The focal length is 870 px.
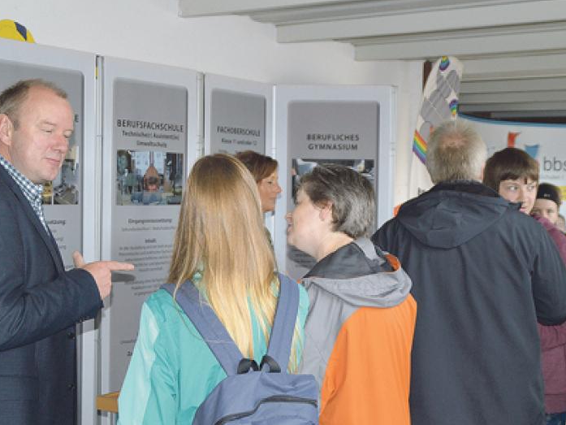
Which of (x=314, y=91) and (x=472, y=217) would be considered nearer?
(x=472, y=217)

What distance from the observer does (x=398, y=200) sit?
796 centimetres

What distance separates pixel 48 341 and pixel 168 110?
9.86 ft

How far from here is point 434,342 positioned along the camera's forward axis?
266 cm

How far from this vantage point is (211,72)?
232 inches

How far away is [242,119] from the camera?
5.71 m

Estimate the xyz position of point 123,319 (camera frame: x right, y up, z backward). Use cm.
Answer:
(-90, -60, -487)

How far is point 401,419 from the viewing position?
2.27 meters

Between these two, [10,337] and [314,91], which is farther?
[314,91]

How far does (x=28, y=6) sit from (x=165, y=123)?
102cm

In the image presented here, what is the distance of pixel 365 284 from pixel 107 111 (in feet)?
9.44

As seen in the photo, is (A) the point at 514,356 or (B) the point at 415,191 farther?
(B) the point at 415,191

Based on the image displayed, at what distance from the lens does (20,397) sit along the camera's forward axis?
7.07 ft

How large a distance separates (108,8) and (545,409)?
3.37 meters

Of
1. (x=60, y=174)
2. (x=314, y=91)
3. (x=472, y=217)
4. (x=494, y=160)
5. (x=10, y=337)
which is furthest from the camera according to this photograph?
(x=314, y=91)

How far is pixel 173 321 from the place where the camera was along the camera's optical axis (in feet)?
5.92

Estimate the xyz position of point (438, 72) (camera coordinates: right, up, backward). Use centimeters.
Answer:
(119, 107, -667)

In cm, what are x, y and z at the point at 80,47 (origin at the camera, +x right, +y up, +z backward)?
(-113, 92, -483)

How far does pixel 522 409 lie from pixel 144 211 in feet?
9.29

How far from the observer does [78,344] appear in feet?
14.9

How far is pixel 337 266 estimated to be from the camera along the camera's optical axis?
218cm

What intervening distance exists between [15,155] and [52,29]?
2.51 m

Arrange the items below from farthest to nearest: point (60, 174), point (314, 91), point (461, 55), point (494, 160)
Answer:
point (461, 55) > point (314, 91) > point (60, 174) > point (494, 160)
